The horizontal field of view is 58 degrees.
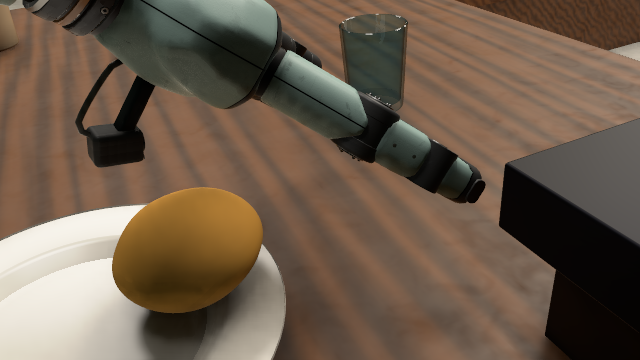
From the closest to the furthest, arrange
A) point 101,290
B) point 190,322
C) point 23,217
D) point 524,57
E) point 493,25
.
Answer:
point 190,322, point 101,290, point 23,217, point 524,57, point 493,25

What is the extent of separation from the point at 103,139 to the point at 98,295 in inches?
5.92

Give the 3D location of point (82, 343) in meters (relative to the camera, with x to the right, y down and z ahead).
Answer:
(-0.146, 0.101, 0.359)

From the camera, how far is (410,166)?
0.30 m

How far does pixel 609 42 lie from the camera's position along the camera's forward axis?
281.8 cm

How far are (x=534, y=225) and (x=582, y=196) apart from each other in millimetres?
30

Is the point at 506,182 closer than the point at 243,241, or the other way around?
the point at 506,182

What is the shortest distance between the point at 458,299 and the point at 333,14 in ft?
2.24

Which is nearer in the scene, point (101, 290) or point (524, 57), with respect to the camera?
point (101, 290)

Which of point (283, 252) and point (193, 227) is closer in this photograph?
point (193, 227)

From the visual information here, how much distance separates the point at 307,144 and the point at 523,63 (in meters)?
0.31

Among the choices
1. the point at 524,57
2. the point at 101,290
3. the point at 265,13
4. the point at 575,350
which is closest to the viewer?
the point at 265,13

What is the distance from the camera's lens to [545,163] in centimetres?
28.8

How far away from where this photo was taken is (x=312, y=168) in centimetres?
53.1

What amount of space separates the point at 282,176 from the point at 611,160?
11.66 inches

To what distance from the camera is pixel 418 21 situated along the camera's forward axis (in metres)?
0.89

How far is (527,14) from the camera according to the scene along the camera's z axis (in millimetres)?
2522

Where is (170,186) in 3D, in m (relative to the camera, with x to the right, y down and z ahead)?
(-0.134, 0.006, 0.523)

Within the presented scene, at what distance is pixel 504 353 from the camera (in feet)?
1.09

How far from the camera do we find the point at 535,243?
287mm

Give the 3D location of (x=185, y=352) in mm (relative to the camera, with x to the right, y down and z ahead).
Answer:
(-80, 103, 346)

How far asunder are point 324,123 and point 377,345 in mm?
142

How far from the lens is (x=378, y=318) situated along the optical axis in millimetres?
365
